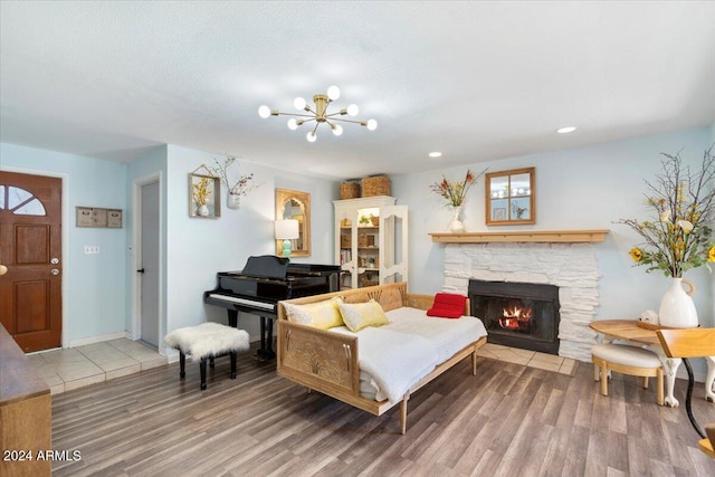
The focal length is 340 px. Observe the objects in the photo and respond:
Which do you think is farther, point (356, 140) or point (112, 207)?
point (112, 207)

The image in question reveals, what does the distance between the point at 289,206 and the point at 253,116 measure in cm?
242

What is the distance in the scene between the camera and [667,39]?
178 centimetres

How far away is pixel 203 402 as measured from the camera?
9.18 ft

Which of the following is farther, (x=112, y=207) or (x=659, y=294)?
(x=112, y=207)

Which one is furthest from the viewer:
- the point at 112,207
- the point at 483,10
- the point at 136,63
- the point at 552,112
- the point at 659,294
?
the point at 112,207

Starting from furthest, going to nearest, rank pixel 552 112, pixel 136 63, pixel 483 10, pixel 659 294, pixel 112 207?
pixel 112 207, pixel 659 294, pixel 552 112, pixel 136 63, pixel 483 10

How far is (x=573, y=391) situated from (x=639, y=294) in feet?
4.59

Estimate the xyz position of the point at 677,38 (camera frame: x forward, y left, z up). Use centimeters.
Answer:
(177, -169, 105)

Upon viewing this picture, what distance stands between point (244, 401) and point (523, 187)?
3899mm

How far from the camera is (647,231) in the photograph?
11.4 ft

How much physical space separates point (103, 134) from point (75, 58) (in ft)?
5.27

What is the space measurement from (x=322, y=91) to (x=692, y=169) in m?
3.65

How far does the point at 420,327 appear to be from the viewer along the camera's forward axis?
315 centimetres

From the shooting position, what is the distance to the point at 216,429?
7.84 ft

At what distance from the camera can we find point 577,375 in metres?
3.35

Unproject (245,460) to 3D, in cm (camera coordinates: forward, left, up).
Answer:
(205, 68, -135)

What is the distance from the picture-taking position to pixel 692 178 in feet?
10.8

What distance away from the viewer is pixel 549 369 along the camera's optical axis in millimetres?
3525

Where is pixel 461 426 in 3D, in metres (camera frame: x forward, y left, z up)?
(2.44, -0.76, -1.36)

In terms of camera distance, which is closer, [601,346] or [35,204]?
[601,346]

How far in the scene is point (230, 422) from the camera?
248 cm

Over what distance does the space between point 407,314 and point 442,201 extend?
6.40ft
